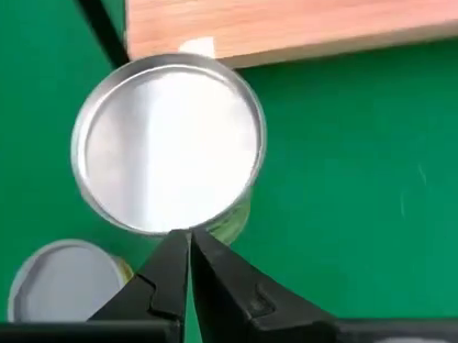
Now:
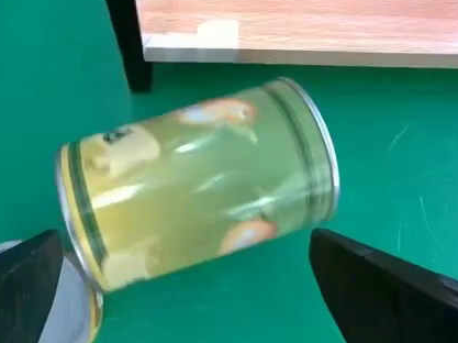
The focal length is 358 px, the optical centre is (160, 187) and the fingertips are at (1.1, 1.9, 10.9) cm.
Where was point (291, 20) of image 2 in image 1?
[259, 27]
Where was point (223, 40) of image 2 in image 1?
[203, 54]
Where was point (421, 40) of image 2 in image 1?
[378, 22]
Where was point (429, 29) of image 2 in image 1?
[385, 11]
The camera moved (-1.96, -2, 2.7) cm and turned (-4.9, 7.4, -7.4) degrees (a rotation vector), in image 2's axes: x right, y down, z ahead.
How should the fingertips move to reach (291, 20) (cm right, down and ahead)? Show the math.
In image 1: (259, 27)
Lens distortion: small
With the camera's turn undone = (259, 27) rotated by (4.9, -7.4, 7.4) degrees = (236, 6)
Disparity in x = 236 − 291 = -55 px
Pixels from centre = 236 − 160 = 76 px
Depth = (focal length × move right − pixels from centre × move ahead) ÷ disparity = (358 × (-1.96) − 76 × 2.7) ÷ (-55) = (-701.68 − 205.2) ÷ (-55) = -906.88 ÷ (-55) = 16.5 cm
Right of the camera = (x − centre x) × depth ÷ focal length = (291 − 160) × 16.5 ÷ 358 = 6.0 cm
Down from the camera = (y − centre y) × depth ÷ focal length = (20 − 187) × 16.5 ÷ 358 = -7.7 cm
From the fingertips = (right, down, depth) − fingertips = (6.0, -7.7, 16.5) − (1.1, 1.9, 10.9) = (4.9, -9.6, 5.6) cm
Is that point where the fingertips would close? no
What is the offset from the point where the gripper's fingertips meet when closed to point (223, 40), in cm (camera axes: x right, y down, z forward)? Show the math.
In image 1: (203, 54)
Lens distortion: small
With the camera's turn undone = (203, 54) rotated by (4.9, -7.4, 7.4) degrees = (177, 24)
Disparity in x = 177 − 223 = -46 px
Pixels from centre = 177 − 160 = 17 px
Depth = (focal length × move right − pixels from centre × move ahead) ÷ disparity = (358 × (-1.96) − 17 × 2.7) ÷ (-46) = (-701.68 − 45.9) ÷ (-46) = -747.58 ÷ (-46) = 16.3 cm
Right of the camera = (x − centre x) × depth ÷ focal length = (223 − 160) × 16.3 ÷ 358 = 2.9 cm
Down from the camera = (y − centre y) × depth ÷ focal length = (40 − 187) × 16.3 ÷ 358 = -6.7 cm
From the fingertips = (right, down, depth) − fingertips = (2.9, -6.7, 16.3) − (1.1, 1.9, 10.9) = (1.8, -8.6, 5.4) cm
Is that point where the fingertips would close? no
